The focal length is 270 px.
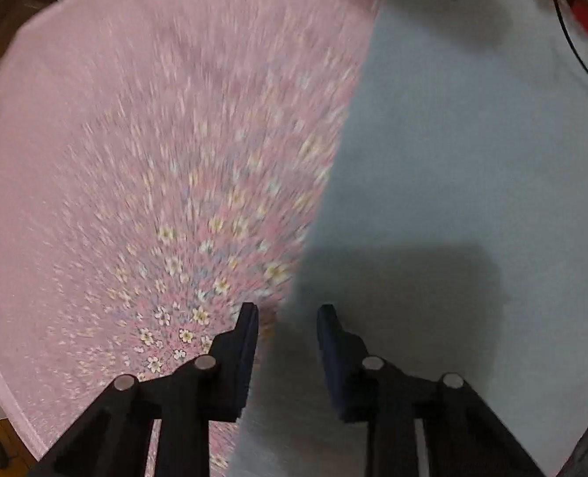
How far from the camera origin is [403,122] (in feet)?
0.53

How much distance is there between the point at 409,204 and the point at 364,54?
0.12 m

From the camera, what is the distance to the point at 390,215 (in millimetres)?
155

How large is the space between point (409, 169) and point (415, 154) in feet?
0.04

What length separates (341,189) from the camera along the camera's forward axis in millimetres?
162

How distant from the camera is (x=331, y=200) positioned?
16.2cm

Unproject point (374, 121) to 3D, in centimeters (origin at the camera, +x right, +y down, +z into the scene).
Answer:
(5.4, -7.8, 16.4)

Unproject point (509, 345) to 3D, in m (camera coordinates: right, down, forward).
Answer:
(0.145, 0.070, 0.128)

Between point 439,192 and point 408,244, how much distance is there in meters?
0.04

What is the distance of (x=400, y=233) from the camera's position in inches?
6.01

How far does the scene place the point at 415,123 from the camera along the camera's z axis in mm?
160

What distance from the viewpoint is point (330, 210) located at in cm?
16.2

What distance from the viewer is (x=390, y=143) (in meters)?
0.16

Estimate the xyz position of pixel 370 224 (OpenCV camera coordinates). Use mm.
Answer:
(45, -9, 157)

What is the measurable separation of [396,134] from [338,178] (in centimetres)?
5.1

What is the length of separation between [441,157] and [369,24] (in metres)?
0.14

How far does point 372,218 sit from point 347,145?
0.163 ft

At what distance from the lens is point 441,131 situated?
15.6cm
